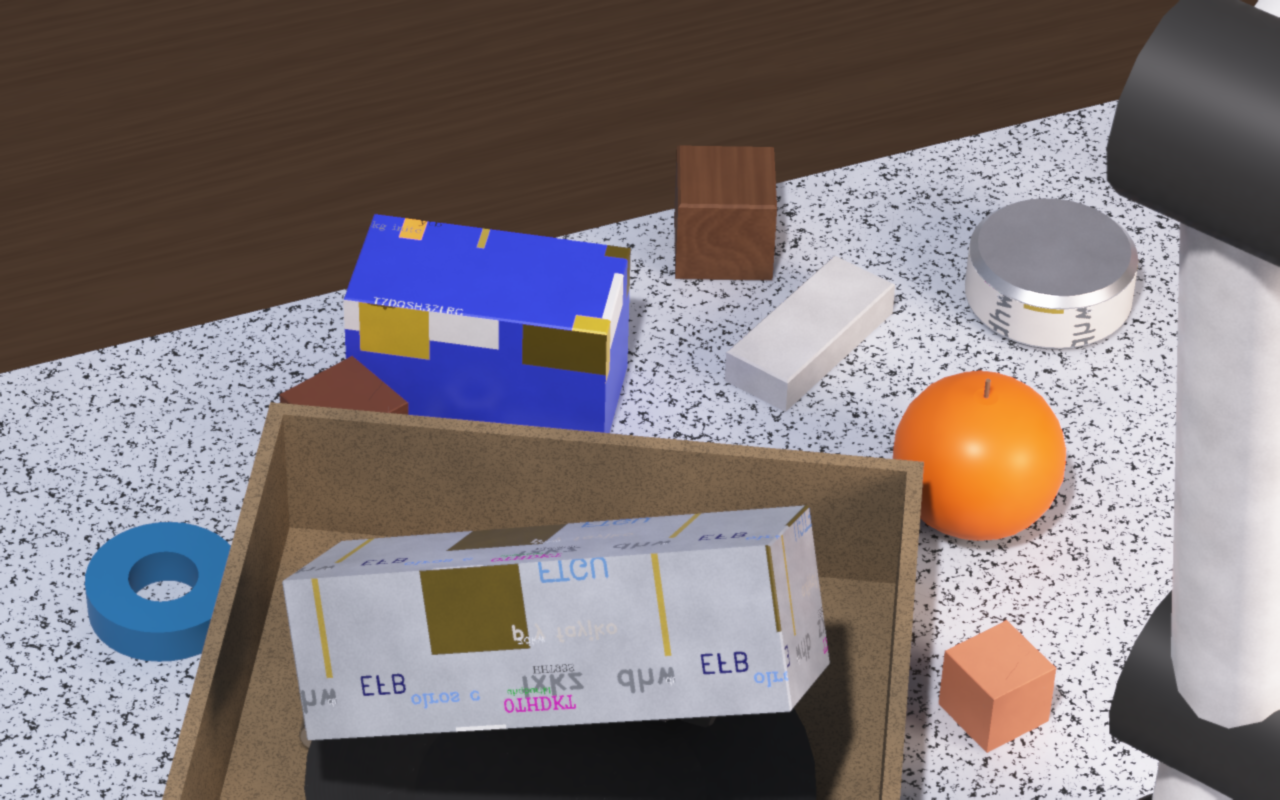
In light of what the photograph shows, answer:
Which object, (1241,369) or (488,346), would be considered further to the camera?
(488,346)

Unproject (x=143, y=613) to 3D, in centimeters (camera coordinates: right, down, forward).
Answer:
(-22.4, 9.6, 163.2)

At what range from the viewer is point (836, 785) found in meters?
1.59

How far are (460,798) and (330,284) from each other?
58.74 inches

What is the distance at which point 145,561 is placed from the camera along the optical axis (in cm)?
166.2

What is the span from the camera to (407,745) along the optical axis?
1.59 metres

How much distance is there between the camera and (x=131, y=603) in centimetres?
163.7

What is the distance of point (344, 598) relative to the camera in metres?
1.49

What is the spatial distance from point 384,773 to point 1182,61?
0.57 meters

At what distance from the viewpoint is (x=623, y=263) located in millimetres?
1730

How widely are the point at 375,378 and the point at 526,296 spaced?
0.269 feet

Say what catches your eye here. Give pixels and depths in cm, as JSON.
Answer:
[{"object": "block", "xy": [997, 686], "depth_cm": 159.0}]

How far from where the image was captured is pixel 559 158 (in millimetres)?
3156

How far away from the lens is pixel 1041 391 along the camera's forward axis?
1.79 meters

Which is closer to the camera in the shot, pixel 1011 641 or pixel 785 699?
pixel 785 699

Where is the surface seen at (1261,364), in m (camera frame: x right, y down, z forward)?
(0.211, -0.012, 1.229)

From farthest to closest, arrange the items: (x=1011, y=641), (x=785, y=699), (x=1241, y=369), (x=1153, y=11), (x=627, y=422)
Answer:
1. (x=1153, y=11)
2. (x=627, y=422)
3. (x=1011, y=641)
4. (x=785, y=699)
5. (x=1241, y=369)

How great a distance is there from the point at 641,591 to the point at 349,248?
163.8 cm
